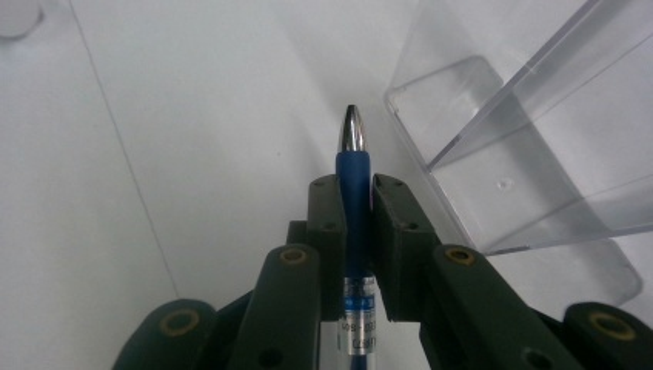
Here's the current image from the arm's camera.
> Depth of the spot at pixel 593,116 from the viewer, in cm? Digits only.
15.6
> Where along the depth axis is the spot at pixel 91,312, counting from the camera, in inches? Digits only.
5.0
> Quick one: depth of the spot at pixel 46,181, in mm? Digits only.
142
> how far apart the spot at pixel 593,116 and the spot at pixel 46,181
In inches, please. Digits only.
9.7
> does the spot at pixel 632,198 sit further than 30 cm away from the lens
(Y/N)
N
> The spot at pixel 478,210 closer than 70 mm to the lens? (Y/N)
N
